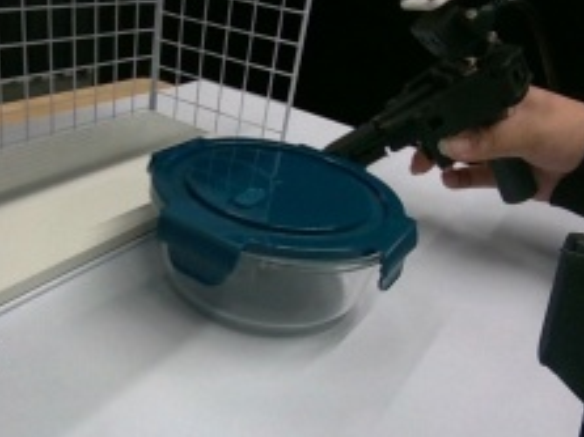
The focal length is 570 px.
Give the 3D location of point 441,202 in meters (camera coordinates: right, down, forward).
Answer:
(0.132, -0.014, 0.540)

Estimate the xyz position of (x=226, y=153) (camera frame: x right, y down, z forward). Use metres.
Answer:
(-0.044, -0.043, 0.371)

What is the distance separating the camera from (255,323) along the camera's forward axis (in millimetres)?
316

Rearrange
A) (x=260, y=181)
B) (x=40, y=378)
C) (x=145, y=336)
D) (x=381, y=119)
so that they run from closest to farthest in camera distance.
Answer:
(x=40, y=378)
(x=145, y=336)
(x=260, y=181)
(x=381, y=119)

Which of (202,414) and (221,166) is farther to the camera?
(221,166)

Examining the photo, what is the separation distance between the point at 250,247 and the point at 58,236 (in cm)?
13.5

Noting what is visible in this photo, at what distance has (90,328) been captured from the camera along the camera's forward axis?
291 millimetres

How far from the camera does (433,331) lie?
1.170 feet

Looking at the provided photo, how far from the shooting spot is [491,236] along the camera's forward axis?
19.38 inches

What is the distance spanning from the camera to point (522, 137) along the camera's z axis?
15.31 inches

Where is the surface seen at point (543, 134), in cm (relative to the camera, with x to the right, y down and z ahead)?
(15.7, -5.3, 38.8)

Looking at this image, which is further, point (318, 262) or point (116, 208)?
point (116, 208)

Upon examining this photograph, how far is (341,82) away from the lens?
0.800 meters

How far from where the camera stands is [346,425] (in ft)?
0.894

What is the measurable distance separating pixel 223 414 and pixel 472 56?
0.270m

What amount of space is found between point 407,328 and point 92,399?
0.624 ft

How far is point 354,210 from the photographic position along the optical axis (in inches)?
13.39

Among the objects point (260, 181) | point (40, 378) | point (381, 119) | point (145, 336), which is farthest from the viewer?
point (381, 119)

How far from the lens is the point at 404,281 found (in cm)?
40.2

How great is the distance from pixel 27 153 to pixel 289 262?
265 millimetres

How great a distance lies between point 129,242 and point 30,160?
124mm

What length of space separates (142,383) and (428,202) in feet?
1.127
